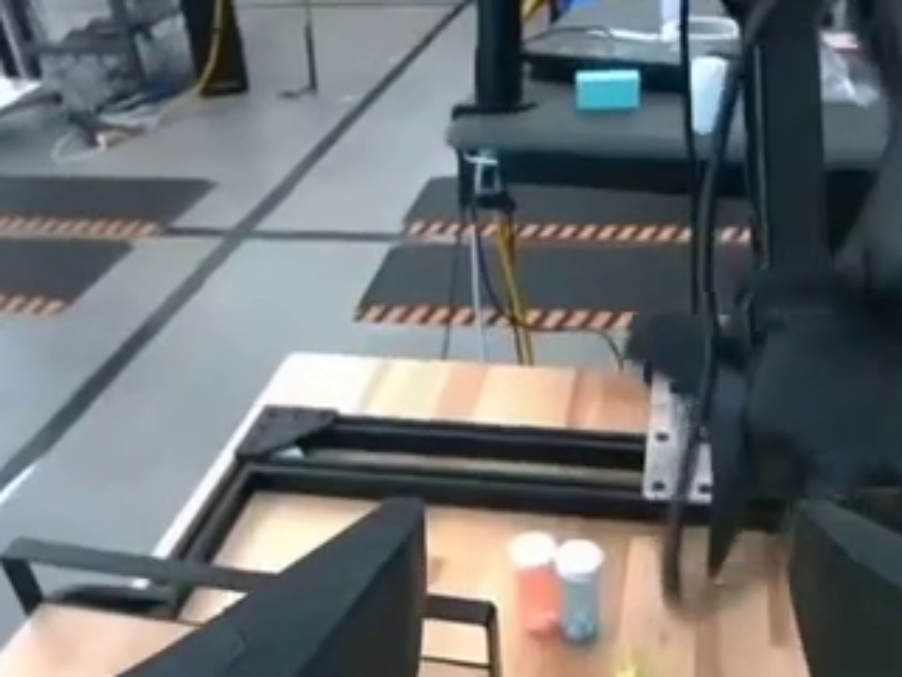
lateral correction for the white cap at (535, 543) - left: 7 mm
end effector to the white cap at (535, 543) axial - 356 mm
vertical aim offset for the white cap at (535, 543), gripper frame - down: 208 mm
